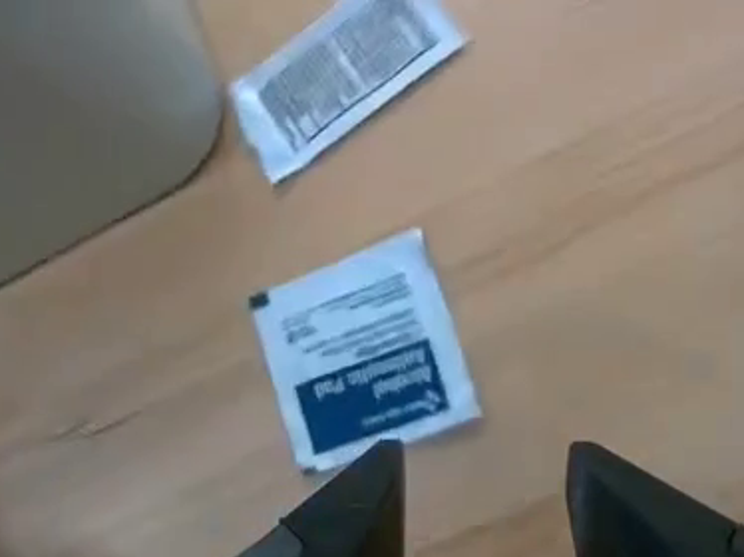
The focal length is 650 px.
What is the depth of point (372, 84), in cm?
16.6
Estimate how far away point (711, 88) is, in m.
0.15
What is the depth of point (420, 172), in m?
0.16
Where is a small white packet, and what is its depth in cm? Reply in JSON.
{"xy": [365, 359], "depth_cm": 16.0}
